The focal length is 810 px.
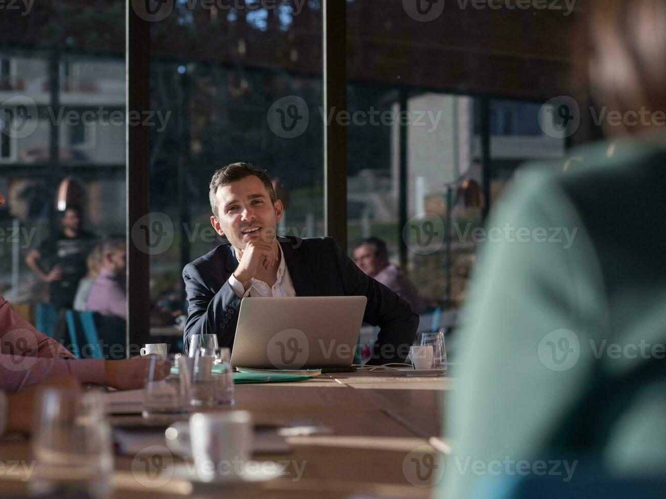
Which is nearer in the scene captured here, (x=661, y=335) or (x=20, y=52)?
(x=661, y=335)

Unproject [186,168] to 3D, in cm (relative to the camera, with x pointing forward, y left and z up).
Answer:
(718, 131, 72)

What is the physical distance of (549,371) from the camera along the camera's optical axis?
0.70 metres

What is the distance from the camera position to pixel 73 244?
272 inches

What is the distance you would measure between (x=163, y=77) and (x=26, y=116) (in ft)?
4.06

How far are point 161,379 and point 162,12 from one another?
5746 mm

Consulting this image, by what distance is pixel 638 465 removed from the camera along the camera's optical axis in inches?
28.7

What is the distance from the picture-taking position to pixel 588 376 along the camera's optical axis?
0.70m

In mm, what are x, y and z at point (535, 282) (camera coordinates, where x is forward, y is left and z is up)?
(693, -173, -29)

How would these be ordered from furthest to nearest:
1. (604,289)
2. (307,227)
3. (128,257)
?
(307,227) → (128,257) → (604,289)

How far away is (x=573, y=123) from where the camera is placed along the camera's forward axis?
802 cm

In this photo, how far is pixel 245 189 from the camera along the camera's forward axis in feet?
11.5

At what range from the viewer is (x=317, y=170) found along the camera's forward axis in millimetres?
6956

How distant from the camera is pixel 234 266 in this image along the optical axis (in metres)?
3.39

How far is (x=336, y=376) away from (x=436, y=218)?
16.3 ft

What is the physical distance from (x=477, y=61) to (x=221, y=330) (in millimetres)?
5355

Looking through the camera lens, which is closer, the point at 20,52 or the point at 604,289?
the point at 604,289

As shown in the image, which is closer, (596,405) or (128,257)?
(596,405)

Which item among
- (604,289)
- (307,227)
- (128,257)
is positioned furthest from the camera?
(307,227)

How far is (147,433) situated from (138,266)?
3.02 m

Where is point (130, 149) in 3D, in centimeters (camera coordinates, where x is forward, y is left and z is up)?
(431, 109, 54)

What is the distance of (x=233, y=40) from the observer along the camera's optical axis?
7.17m

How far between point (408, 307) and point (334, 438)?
2039mm
